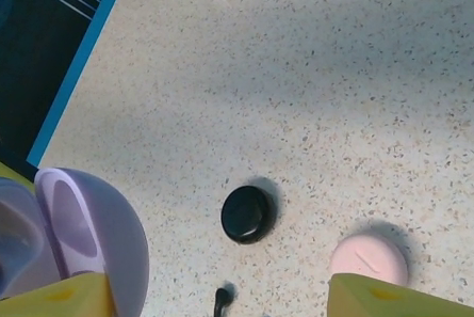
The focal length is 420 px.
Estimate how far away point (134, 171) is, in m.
0.493
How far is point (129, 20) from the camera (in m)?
0.643
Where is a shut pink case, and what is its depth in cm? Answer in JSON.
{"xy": [369, 258], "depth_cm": 26.4}
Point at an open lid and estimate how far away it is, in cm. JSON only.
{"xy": [100, 242], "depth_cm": 8.9}
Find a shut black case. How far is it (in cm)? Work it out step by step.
Position in the image: (246, 215)
Edges: (231, 239), (264, 191)
Size in pixels = √((264 − 231)² + (239 − 191)²) = 58 px
Real size ≈ 4.8 cm
Distance = focal length × real size ÷ size in pixels = 420 × 4.8 ÷ 58 = 34.8 cm
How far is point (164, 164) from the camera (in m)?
0.461
